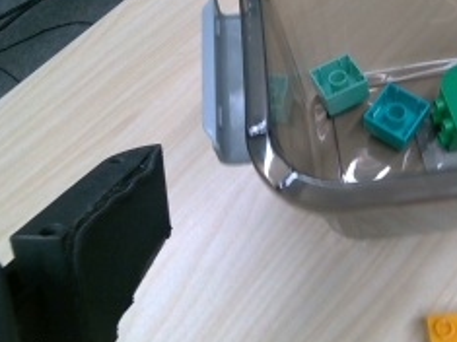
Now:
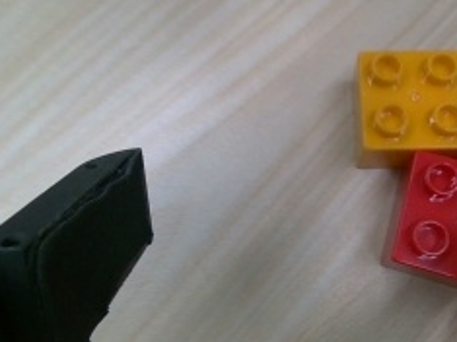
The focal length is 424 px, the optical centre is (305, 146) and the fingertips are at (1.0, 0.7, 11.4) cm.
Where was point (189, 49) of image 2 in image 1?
[322, 300]
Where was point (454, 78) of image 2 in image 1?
out of view
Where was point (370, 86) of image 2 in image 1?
[436, 338]
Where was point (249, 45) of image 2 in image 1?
[358, 295]
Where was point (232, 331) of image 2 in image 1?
out of view
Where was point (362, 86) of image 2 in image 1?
[431, 338]
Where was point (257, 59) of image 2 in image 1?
[364, 305]
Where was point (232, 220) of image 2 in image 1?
out of view
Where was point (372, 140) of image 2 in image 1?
out of view
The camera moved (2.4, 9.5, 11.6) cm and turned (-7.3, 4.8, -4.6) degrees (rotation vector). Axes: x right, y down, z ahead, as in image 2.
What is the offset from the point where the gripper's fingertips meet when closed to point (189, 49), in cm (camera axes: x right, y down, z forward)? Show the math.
Same point in image 1: (322, 300)
Lens distortion: small
With the camera's turn undone = (322, 300) rotated by (7.3, -4.8, 4.6) degrees = (277, 241)
Parallax in y = 241 - 49 = 192 px
Pixels from centre = 241 - 146 = 95 px
Depth = (focal length * move down - pixels from centre * move ahead) / parallax = (424 * 9.5 - 95 * 11.6) / 192 = (4028 - 1102) / 192 = 2926 / 192 = 15.2 cm
Right of the camera = (x - centre x) * depth / focal length = (189 - 305) * 15.2 / 424 = -4.2 cm
Down from the camera = (y - centre y) * depth / focal length = (49 - 146) * 15.2 / 424 = -3.5 cm
Offset = (right, down, depth) - fingertips = (-4.2, -3.5, 15.2) - (1.0, 0.7, 11.4) = (-5.2, -4.2, 3.8) cm
Between the fingers? no
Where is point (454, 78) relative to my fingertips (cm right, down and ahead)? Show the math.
Same point in image 1: out of view, so can't triangulate
Depth ~ 12.3 cm
Right of the camera = (x - centre x) * depth / focal length = (454 - 305) * 12.3 / 424 = 4.3 cm
Down from the camera = (y - centre y) * depth / focal length = (78 - 146) * 12.3 / 424 = -2.0 cm
Offset = (right, down, depth) - fingertips = (4.3, -2.0, 12.3) - (1.0, 0.7, 11.4) = (3.3, -2.7, 0.9) cm
Between the fingers? no
